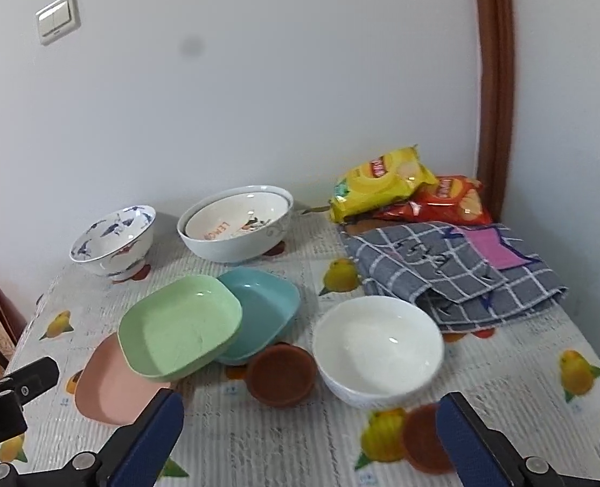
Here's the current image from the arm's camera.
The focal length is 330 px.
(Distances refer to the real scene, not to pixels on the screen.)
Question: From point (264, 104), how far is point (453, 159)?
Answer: Best guess: 40.6 centimeters.

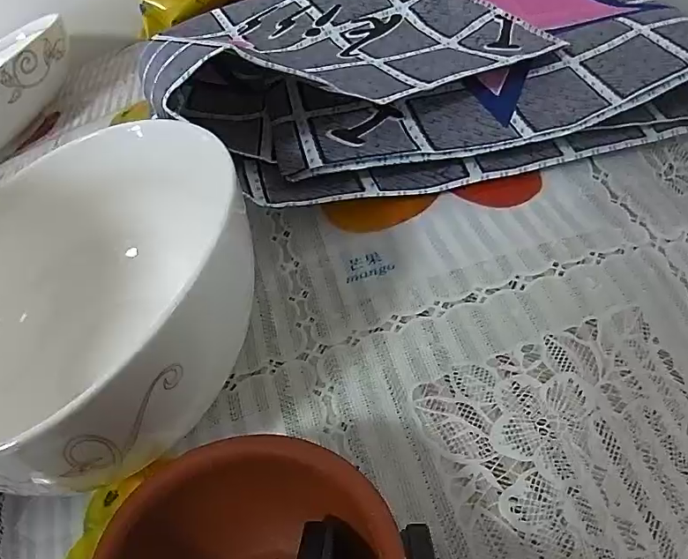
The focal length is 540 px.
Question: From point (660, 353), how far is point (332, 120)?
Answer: Best guess: 14.3 centimeters.

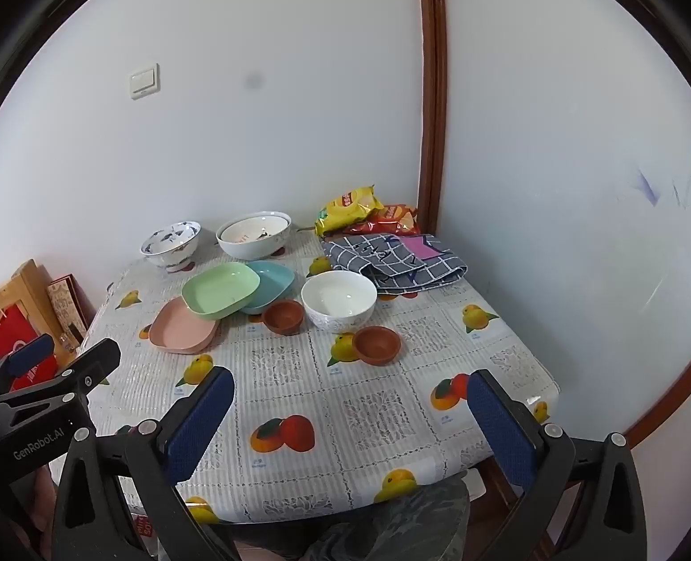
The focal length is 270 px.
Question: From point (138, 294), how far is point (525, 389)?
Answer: Best guess: 82.3 centimeters.

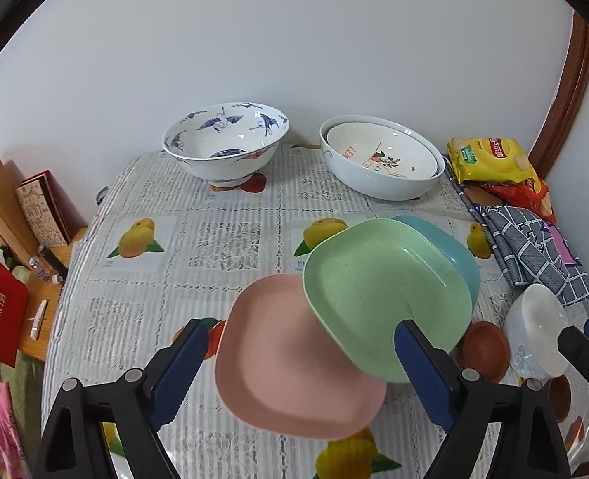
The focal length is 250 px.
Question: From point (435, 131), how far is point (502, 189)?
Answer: Best guess: 18.3 centimeters.

